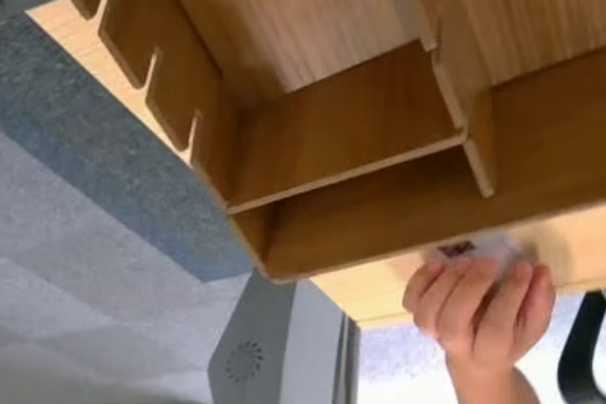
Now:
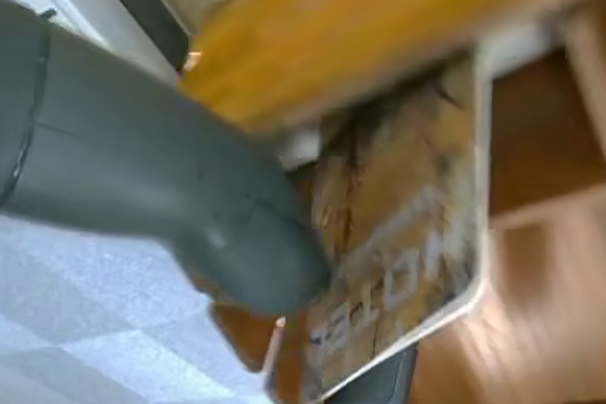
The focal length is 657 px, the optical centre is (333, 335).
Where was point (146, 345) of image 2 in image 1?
[16, 274]
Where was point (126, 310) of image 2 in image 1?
out of view
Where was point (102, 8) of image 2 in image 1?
out of view
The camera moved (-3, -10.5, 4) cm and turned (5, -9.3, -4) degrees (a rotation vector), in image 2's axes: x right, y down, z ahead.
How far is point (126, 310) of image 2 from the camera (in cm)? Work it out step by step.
In image 1: out of view, so can't triangulate
Estimated depth ≈ 212.2 cm
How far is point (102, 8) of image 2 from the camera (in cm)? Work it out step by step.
In image 1: out of view, so can't triangulate
Estimated depth ≈ 15.7 cm
